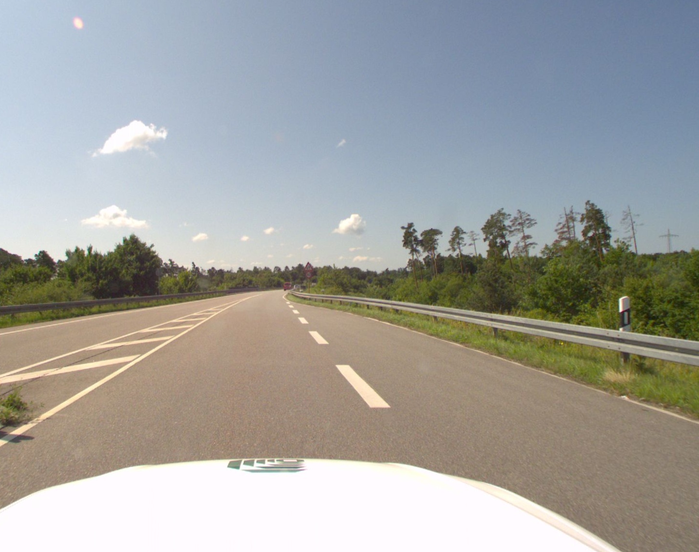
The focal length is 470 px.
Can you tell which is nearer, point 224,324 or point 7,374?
point 7,374

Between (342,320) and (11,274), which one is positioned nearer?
(342,320)

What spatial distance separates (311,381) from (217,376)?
1.57 metres

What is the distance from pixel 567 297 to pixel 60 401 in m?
41.2

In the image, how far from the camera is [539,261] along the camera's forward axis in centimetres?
4983

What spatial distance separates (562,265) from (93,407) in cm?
4018

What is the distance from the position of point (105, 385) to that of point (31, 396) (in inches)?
42.5

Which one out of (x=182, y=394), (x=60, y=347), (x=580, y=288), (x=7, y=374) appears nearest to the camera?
(x=182, y=394)

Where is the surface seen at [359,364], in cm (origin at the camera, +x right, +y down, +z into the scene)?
(10, 162, 892)

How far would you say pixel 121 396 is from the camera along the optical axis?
5886 millimetres

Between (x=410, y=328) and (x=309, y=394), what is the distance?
981cm

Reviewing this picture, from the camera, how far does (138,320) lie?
713 inches

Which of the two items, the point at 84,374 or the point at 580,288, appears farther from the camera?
the point at 580,288

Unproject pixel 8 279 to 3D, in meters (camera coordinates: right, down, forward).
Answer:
(-33.94, 0.35, 41.08)

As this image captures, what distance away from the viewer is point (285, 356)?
9752 mm

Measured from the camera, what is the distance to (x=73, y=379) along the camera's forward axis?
689 centimetres

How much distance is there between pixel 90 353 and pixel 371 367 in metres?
6.16

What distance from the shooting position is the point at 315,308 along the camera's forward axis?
2791 cm

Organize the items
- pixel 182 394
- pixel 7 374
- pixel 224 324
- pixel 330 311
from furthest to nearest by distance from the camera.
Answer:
pixel 330 311 → pixel 224 324 → pixel 7 374 → pixel 182 394

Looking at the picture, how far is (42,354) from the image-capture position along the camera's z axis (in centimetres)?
912

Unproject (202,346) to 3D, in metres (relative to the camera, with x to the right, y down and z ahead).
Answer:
(-3.59, 1.68, 10.81)

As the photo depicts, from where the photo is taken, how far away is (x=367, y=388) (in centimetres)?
689

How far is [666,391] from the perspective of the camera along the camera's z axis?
670 cm
